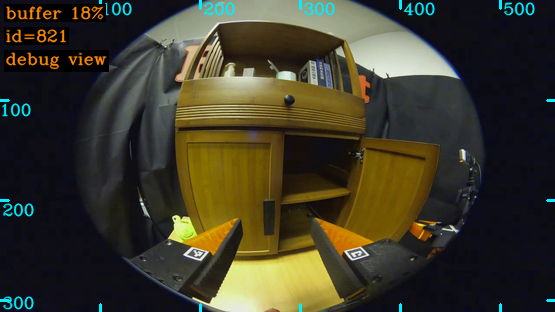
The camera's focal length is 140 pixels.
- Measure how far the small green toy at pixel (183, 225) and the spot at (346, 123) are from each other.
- 75.9 cm
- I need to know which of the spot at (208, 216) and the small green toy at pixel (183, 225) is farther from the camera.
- The small green toy at pixel (183, 225)
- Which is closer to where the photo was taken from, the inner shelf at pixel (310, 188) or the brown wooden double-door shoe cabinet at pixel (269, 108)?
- The brown wooden double-door shoe cabinet
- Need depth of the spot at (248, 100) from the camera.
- 28.8 cm
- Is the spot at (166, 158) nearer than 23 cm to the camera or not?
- No
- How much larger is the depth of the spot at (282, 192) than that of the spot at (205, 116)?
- 16.9 cm
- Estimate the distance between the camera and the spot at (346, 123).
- 34.5 cm
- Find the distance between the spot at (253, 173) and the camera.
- 33.1 cm
